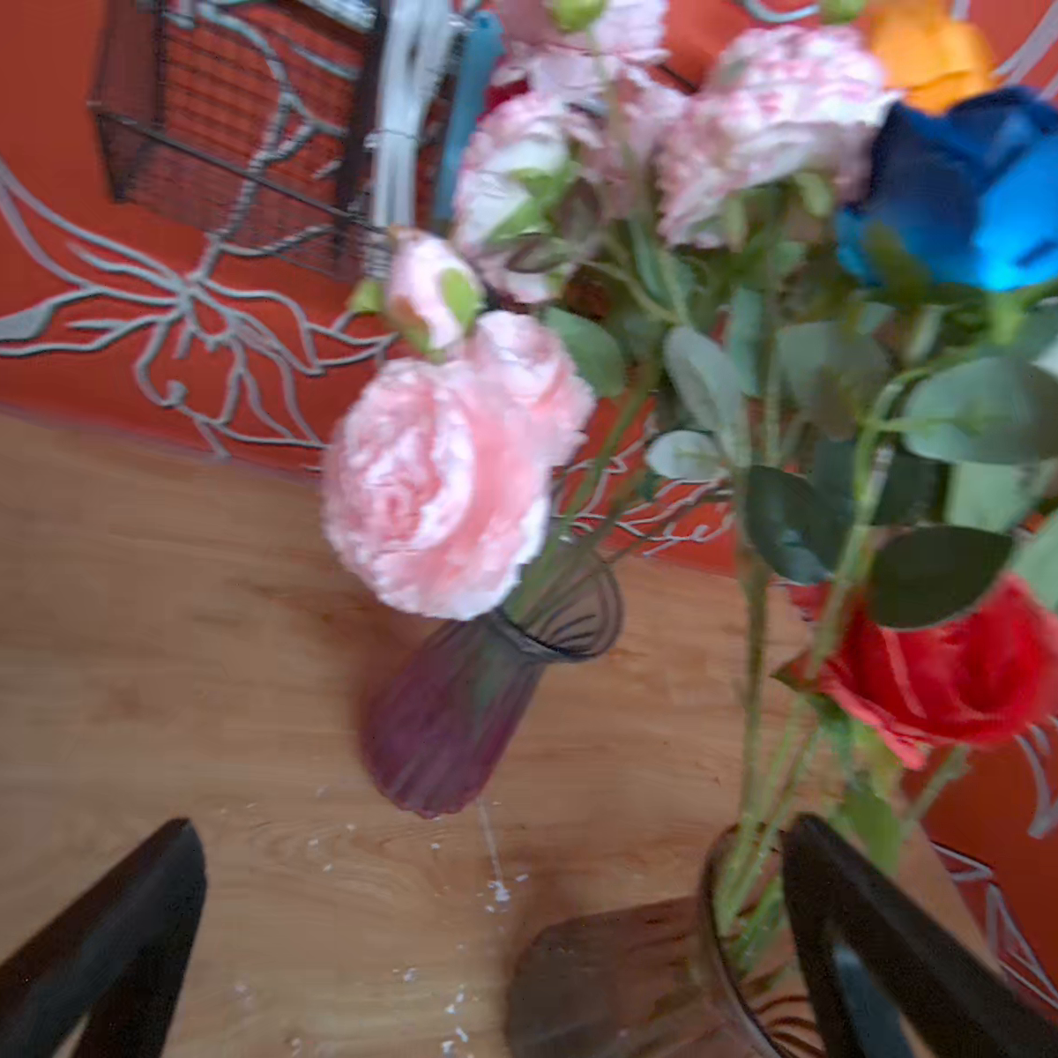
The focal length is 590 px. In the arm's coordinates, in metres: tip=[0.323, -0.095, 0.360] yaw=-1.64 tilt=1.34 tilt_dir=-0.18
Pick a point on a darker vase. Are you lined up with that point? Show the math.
Darker vase: pixel (443, 718)
Spot straight below the gripper: below the image
Error right in the image ≈ 0.078 m
Error up in the image ≈ 0.171 m
Image right, in the arm's axes = (cos(yaw), sin(yaw)) = (cos(-1.64), sin(-1.64)) = (-0.069, -0.998)
Image up, in the arm's axes = (-sin(yaw), cos(yaw)) = (0.998, -0.069)
Move = error right · image right + error up · image up = 0.078 · (-0.069, -0.998) + 0.171 · (0.998, -0.069) = (0.165, -0.090) m
Target = tip + move = (0.323, -0.095) + (0.165, -0.090) = (0.488, -0.185) m
Distance to move = √(0.165² + (-0.090)²) = 0.188 m
Lined up (within 0.02 m)? 0.188 ≥ 0.02, so no
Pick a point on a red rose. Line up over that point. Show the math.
Red rose: pixel (978, 677)
Spot straight below the gripper: below the image
Error right in the image ≈ 0.152 m
Error up in the image ≈ 0.061 m
Image right, in the arm's axes = (cos(yaw), sin(yaw)) = (cos(-1.64), sin(-1.64)) = (-0.069, -0.998)
Image up, in the arm's axes = (-sin(yaw), cos(yaw)) = (0.998, -0.069)
Move = error right · image right + error up · image up = 0.152 · (-0.069, -0.998) + 0.061 · (0.998, -0.069) = (0.050, -0.156) m
Target = tip + move = (0.323, -0.095) + (0.050, -0.156) = (0.373, -0.251) m
Distance to move = √(0.050² + (-0.156)²) = 0.164 m
Lined up before the move (within 0.02 m)? 0.164 ≥ 0.02, so no
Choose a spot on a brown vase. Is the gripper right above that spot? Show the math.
Brown vase: pixel (625, 986)
Spot straight below the gripper: below the image
Error right in the image ≈ 0.181 m
Error up in the image ≈ 0.043 m
Image right, in the arm's axes = (cos(yaw), sin(yaw)) = (cos(-1.64), sin(-1.64)) = (-0.069, -0.998)
Image up, in the arm's axes = (-sin(yaw), cos(yaw)) = (0.998, -0.069)
Move = error right · image right + error up · image up = 0.181 · (-0.069, -0.998) + 0.043 · (0.998, -0.069) = (0.030, -0.184) m
Target = tip + move = (0.323, -0.095) + (0.030, -0.184) = (0.353, -0.279) m
Distance to move = √(0.030² + (-0.184)²) = 0.186 m
Lined up (within 0.02 m)? 0.186 ≥ 0.02, so no
